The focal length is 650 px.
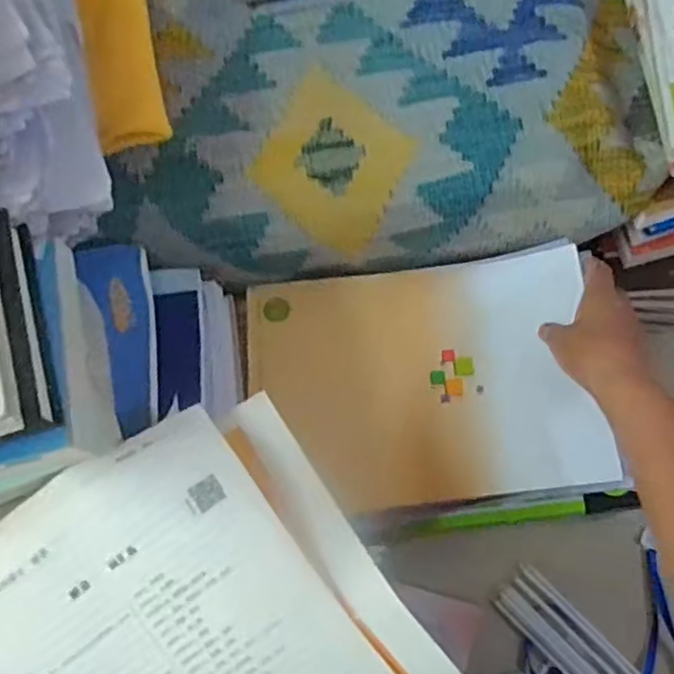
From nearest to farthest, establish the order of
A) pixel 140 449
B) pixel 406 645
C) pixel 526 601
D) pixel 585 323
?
pixel 406 645 → pixel 140 449 → pixel 585 323 → pixel 526 601

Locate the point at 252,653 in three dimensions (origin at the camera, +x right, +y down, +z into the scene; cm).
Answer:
(-4.6, 18.3, 37.7)

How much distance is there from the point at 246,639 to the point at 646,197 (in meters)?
0.446

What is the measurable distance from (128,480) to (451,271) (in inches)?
12.37

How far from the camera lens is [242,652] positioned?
37.8 cm

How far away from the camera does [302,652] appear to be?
37.3 cm

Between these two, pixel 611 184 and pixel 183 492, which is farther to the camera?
pixel 611 184

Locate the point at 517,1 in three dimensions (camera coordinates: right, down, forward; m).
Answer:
(0.156, -0.282, 0.550)

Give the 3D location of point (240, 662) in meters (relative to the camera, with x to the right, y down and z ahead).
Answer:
(-0.053, 0.188, 0.378)

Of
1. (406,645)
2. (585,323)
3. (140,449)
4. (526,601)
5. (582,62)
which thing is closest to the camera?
(406,645)

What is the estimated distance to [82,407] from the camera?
16.03 inches

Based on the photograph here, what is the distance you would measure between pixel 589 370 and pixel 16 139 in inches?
15.38

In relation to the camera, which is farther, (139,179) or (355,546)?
(139,179)

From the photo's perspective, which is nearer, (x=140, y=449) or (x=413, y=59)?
(x=140, y=449)

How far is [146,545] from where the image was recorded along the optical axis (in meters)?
0.390

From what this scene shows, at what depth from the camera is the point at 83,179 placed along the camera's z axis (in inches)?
18.04

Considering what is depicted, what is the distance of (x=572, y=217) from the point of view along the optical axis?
533 millimetres

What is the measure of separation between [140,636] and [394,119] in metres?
0.400

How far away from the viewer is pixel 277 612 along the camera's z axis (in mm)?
375

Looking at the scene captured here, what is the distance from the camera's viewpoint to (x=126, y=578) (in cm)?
39.4

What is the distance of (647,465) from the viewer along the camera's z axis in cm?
38.2

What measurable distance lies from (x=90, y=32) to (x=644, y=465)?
0.501m

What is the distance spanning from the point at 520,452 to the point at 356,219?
0.755ft
